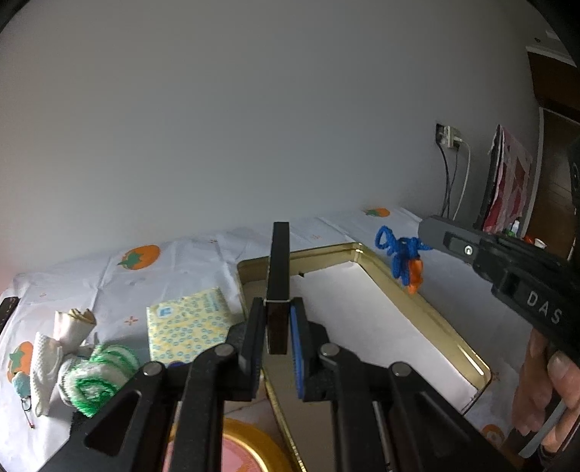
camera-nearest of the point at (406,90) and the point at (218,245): The point at (218,245).
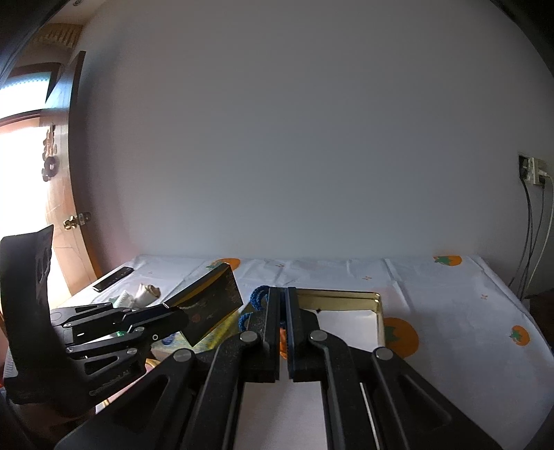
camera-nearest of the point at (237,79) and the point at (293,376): The point at (293,376).
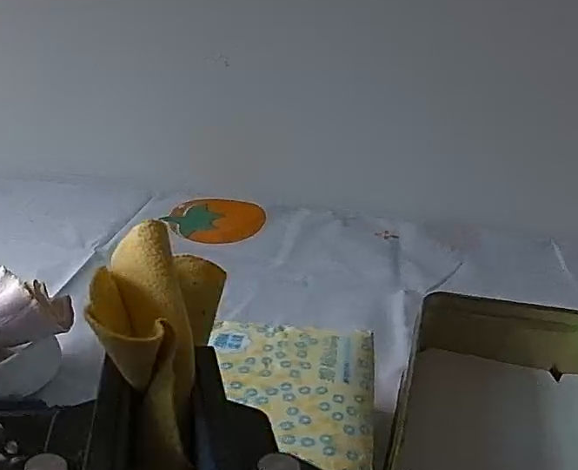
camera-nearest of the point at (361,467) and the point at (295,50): The point at (361,467).
